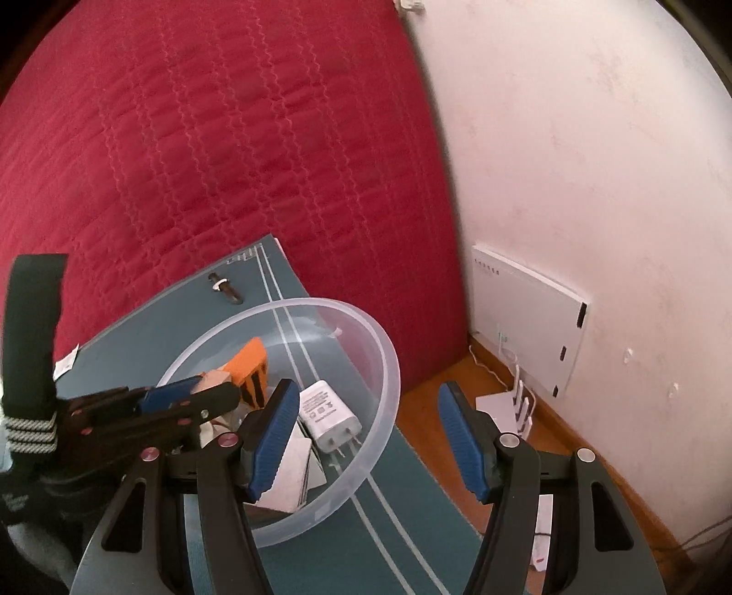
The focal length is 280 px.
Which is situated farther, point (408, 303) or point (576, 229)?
point (408, 303)

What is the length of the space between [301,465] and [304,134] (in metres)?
0.63

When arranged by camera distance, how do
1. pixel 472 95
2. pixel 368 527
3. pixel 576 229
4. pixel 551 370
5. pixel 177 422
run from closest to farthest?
pixel 177 422, pixel 368 527, pixel 576 229, pixel 472 95, pixel 551 370

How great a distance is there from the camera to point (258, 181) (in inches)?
21.38

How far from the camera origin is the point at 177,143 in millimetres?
425

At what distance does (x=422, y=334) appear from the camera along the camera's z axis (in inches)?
36.26

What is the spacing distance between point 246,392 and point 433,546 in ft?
0.50

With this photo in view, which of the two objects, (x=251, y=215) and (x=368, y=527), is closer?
(x=368, y=527)

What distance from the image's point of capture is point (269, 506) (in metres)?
0.10

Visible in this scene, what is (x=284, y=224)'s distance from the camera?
60.8 centimetres

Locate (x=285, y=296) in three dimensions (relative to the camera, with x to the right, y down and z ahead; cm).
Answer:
(-10.5, -1.7, 35.2)

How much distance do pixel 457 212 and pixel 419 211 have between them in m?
0.15

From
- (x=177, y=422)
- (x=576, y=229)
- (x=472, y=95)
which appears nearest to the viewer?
(x=177, y=422)

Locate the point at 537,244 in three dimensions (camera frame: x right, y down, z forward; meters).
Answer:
(0.391, -0.151, 0.553)

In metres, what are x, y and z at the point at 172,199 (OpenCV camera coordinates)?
(-0.428, -0.243, 0.478)

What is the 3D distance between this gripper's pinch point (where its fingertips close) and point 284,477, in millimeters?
65

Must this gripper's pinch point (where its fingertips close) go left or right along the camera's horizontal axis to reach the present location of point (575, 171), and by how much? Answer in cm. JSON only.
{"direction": "right", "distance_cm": 38.4}

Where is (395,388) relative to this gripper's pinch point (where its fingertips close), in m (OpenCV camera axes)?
(0.015, 0.010, 0.033)

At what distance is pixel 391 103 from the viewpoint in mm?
562

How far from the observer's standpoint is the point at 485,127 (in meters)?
0.51

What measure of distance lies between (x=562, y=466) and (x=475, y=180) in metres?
0.74

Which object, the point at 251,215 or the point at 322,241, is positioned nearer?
the point at 251,215

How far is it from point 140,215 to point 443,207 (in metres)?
0.79

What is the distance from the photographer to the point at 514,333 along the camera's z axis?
2.478ft

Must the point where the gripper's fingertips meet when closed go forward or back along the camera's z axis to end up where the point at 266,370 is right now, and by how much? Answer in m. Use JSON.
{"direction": "forward", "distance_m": 0.066}

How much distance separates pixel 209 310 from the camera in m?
0.39

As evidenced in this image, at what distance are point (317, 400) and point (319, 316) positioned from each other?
0.325 ft
